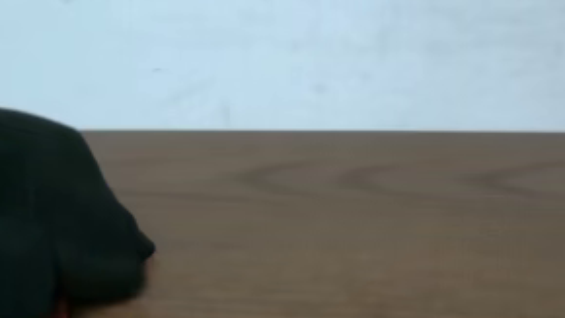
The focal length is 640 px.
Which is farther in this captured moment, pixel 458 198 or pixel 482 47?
pixel 482 47

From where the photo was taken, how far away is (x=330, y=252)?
0.44 metres

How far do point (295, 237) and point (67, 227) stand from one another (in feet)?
0.53

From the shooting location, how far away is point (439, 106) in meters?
0.62

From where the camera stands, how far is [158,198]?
516mm

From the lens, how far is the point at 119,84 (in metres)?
0.63

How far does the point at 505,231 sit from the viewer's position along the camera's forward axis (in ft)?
1.51

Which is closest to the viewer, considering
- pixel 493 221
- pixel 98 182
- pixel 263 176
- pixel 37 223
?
pixel 37 223

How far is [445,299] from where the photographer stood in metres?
0.39

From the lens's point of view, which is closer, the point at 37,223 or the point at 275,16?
the point at 37,223

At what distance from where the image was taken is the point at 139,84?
62.6 centimetres

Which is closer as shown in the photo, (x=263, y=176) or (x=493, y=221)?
(x=493, y=221)

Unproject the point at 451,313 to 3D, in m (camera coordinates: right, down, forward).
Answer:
(0.104, 0.094, 0.378)

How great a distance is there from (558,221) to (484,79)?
17.9 cm

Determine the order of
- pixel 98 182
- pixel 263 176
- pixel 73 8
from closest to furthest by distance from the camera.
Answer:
pixel 98 182
pixel 263 176
pixel 73 8

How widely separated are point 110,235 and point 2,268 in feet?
0.27

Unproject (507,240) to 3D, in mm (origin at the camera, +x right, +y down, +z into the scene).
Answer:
(163, 59, 450)

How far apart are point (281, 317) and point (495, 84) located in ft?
1.14

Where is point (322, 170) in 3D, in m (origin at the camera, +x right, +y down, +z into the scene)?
(0.035, 0.011, 0.554)

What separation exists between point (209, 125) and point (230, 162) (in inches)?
3.22

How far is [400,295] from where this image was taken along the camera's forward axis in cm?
39.5

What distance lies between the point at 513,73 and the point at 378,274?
286 mm

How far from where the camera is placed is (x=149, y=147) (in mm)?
602
